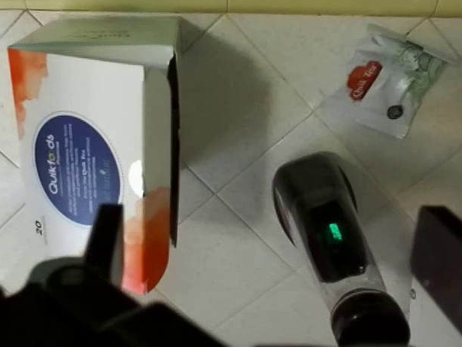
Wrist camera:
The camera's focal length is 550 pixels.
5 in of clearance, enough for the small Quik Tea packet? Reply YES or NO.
YES
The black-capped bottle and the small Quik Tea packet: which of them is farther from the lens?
The small Quik Tea packet
